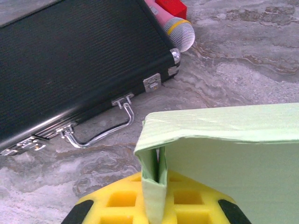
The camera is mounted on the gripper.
> Whether the pink microphone at pixel (180,32) is to the gripper's right. (Y/N)
Y
> Estimate how much forward motion is left before the fingertips draw even with the metal handle at pixel (100,135). No need to be exact. Reply in plain English.
About 17 cm.
> Tell me the sideways distance I'd have to cover to line up with the metal handle at pixel (100,135). No need to be exact. Reply in plain English.
For the metal handle at pixel (100,135): 8 cm left.
> Need the vertical delta between the gripper's pointing axis and the pink microphone at pixel (180,32) in tool coordinates. No need to be exact. Reply in plain English.
You need 6 cm up.
